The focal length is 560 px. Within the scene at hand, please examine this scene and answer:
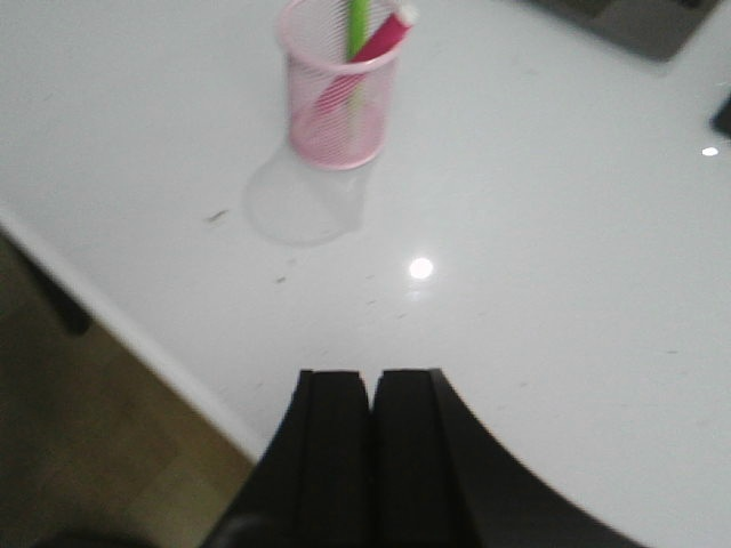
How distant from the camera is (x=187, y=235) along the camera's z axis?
15.95 inches

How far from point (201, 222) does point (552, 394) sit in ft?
0.878

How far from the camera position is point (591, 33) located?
550mm

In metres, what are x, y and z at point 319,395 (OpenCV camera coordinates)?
(-0.008, 0.025, 0.105)

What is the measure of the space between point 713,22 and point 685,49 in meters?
0.063

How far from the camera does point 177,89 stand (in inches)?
19.12

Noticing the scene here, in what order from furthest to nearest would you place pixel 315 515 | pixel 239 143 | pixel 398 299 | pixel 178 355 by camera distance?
1. pixel 239 143
2. pixel 398 299
3. pixel 178 355
4. pixel 315 515

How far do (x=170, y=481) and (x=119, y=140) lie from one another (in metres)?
0.786

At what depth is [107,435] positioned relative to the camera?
1076 mm

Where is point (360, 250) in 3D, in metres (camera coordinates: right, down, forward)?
(-0.001, -0.007, 0.404)

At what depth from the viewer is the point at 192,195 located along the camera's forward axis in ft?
1.393

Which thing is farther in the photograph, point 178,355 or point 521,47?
point 521,47

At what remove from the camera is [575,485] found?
1.063 feet

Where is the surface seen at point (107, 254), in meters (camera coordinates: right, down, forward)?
(-0.177, -0.005, 0.394)

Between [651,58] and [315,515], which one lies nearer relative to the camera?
[315,515]

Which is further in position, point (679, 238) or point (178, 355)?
point (679, 238)

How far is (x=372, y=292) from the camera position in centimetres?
38.6

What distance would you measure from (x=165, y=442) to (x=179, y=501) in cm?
11.4

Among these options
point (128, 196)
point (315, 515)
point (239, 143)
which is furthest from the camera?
point (239, 143)

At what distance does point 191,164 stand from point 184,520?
79.7 centimetres

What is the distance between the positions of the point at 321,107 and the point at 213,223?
11.5 centimetres

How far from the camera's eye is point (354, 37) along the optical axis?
0.404 metres

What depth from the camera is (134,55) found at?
0.507 m
